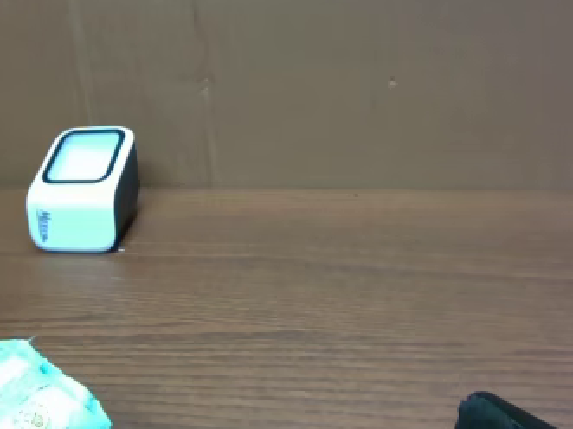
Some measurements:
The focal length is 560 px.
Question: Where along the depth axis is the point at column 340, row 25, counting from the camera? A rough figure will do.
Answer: 22 in

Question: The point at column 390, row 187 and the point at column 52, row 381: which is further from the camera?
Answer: The point at column 390, row 187

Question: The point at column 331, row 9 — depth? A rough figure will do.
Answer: 22 in

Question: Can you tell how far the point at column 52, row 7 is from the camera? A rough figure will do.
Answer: 23 in

